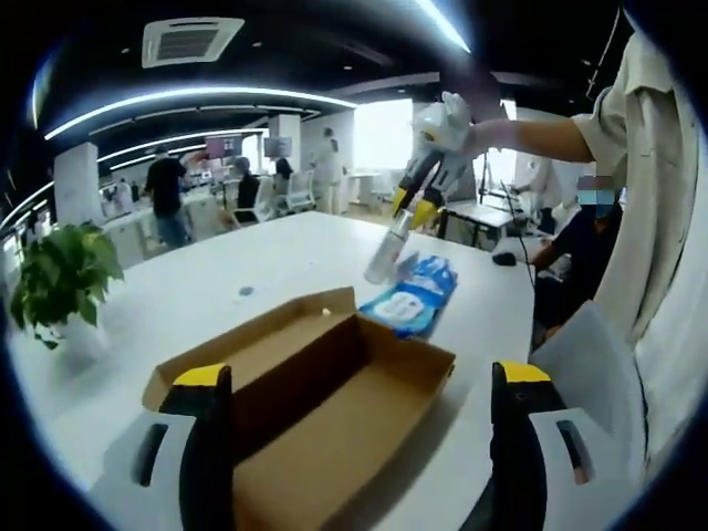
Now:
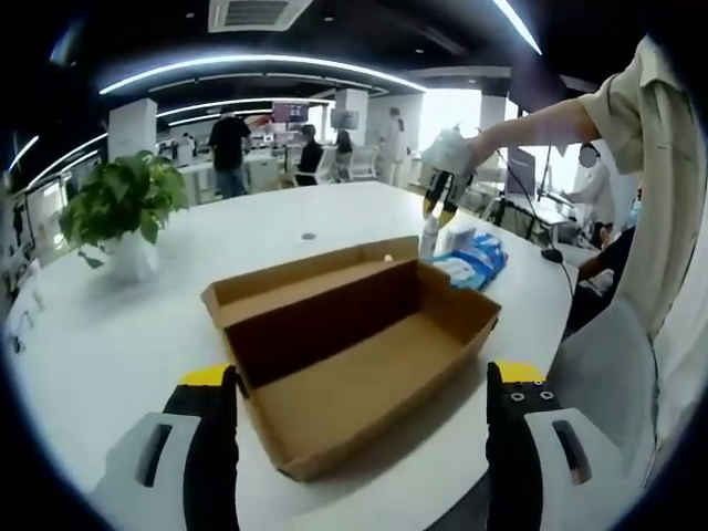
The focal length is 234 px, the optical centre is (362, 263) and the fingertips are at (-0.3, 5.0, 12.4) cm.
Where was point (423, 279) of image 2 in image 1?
[366, 334]
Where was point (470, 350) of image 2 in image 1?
[436, 398]
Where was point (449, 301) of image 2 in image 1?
[400, 353]
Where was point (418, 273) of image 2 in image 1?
[361, 329]
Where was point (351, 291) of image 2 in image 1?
[292, 362]
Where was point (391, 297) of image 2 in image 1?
[336, 358]
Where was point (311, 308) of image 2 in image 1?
[252, 392]
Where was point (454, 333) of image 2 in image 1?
[416, 383]
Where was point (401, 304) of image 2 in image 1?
[351, 359]
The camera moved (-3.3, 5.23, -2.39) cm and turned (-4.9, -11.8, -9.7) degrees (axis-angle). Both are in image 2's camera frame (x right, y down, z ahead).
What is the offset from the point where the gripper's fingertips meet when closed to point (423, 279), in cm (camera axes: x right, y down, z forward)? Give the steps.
In image 1: (366, 334)
Lens distortion: small
With the camera's turn undone = (366, 334) rotated by (4.9, 11.8, 9.7) degrees = (404, 318)
Parallax in y = 318 − 279 = 39 px
Pixels from centre = 318 − 263 = 55 px
Depth = (focal length × move down − pixels from centre × move ahead) / parallax = (234 × 5.23 − 55 × (-2.39)) / 39 = (1223.82 − (-131.45)) / 39 = 1355.27 / 39 = 34.8 cm
Right of the camera ≈ 9.3 cm
Down from the camera ≈ 2.4 cm
Offset = (right, down, depth) − fingertips = (9.3, 2.4, 34.8) − (-0.3, 5.0, 12.4) = (9.6, -2.6, 22.4) cm
Between the fingers? no
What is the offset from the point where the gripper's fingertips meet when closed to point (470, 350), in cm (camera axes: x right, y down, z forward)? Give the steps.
In image 1: (436, 398)
Lens distortion: too large to triangulate
Estimated depth ≈ 22.8 cm
Right of the camera ≈ 12.0 cm
Down from the camera ≈ 9.7 cm
Offset = (right, down, depth) − fingertips = (12.0, 9.7, 22.8) − (-0.3, 5.0, 12.4) = (12.3, 4.7, 10.4) cm
Between the fingers? no
